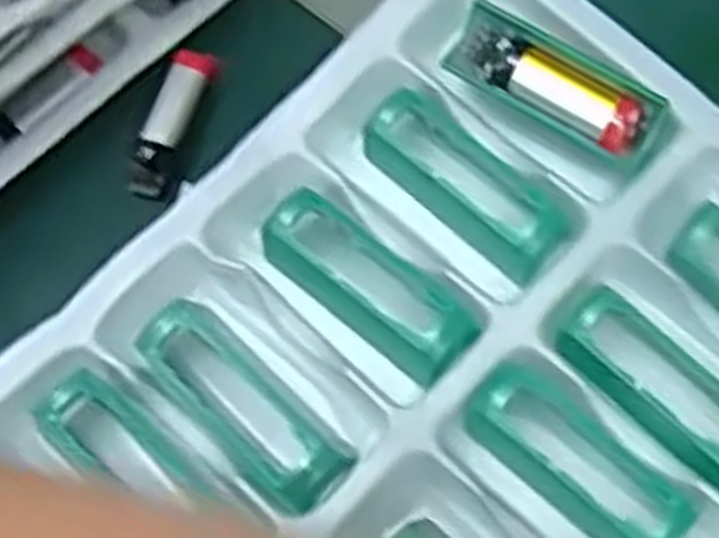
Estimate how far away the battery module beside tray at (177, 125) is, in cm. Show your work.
Edges: (197, 50), (143, 198)
True size ≈ 6.9 cm
Size in the image = √((197 - 143)² + (198 - 50)²) = 158 px
Focal length ≈ 1160 px
Depth = focal length · true size / size in the image = 1160 · 6.9 / 158 = 50.7 cm
